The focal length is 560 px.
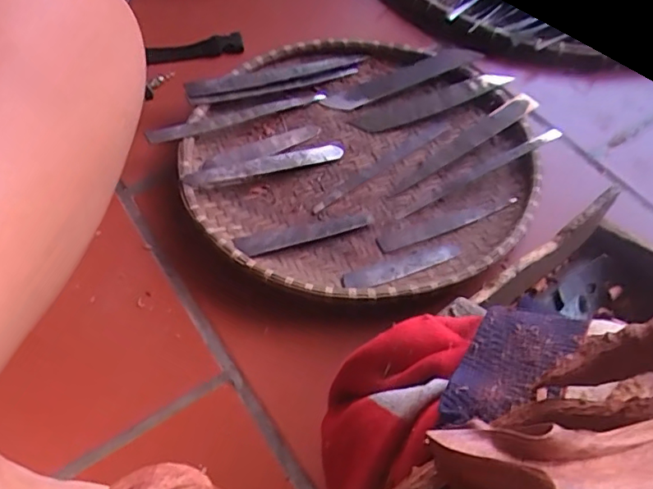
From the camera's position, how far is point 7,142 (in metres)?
0.151

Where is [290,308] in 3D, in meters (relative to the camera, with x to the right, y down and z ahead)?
(-0.029, 0.052, 0.450)

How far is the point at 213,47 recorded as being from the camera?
624 mm

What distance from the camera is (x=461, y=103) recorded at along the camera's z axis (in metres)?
0.569

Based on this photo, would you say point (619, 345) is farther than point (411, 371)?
No

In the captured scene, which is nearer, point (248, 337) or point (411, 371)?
point (411, 371)

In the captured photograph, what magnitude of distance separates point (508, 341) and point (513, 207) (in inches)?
10.20

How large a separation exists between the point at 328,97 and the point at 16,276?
480 millimetres

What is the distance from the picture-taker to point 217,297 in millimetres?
469

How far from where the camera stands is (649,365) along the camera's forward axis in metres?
0.204

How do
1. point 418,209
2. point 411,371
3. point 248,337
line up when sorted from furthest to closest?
1. point 418,209
2. point 248,337
3. point 411,371

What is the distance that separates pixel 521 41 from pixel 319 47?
8.73 inches

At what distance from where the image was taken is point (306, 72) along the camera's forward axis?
0.592 meters

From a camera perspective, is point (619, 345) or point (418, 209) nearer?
point (619, 345)

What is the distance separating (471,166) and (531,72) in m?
0.135

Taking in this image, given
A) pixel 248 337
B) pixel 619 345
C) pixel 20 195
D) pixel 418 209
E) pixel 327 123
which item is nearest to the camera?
pixel 20 195

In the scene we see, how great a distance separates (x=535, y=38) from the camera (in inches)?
23.79

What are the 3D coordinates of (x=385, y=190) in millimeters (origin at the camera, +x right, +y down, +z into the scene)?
(56, -51, 530)

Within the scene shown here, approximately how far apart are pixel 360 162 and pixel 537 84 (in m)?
0.198

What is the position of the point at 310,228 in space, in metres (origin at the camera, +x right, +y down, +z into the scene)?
(-0.014, -0.015, 0.511)

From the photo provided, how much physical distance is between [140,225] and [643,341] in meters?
0.432

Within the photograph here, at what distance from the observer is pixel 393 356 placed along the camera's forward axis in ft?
0.995

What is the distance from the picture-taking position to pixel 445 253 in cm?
48.8
